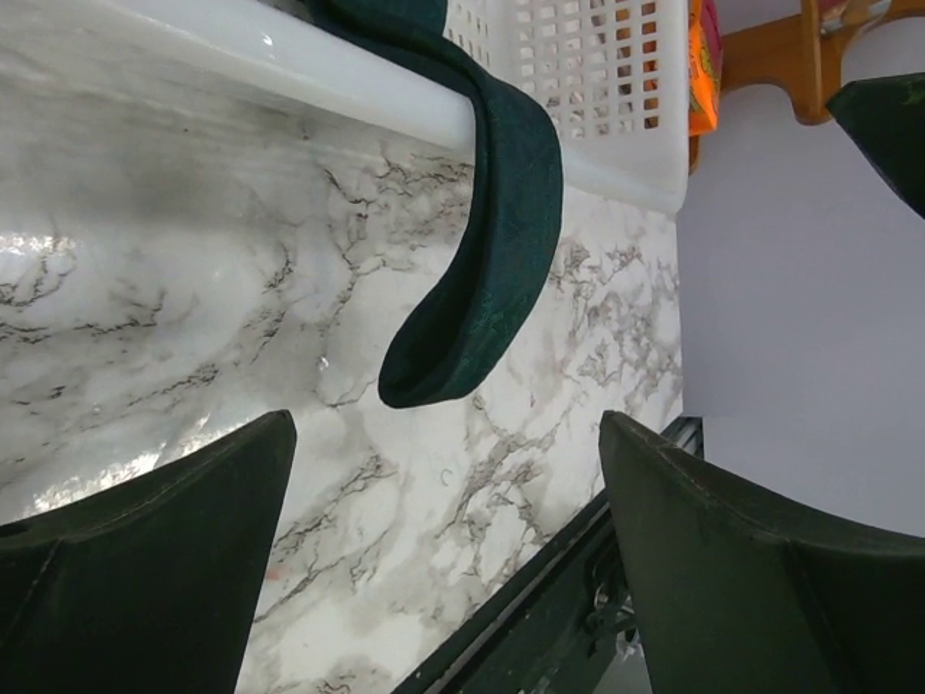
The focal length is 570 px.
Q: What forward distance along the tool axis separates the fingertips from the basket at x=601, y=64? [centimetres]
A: 25.5
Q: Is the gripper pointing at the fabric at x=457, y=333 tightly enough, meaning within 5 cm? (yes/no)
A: Yes.
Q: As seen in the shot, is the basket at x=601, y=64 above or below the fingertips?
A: Above.
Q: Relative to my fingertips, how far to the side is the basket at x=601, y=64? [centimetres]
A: 8.5 to the right
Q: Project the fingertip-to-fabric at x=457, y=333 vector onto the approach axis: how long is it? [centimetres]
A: 1.2
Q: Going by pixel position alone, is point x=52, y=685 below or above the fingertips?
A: Below.
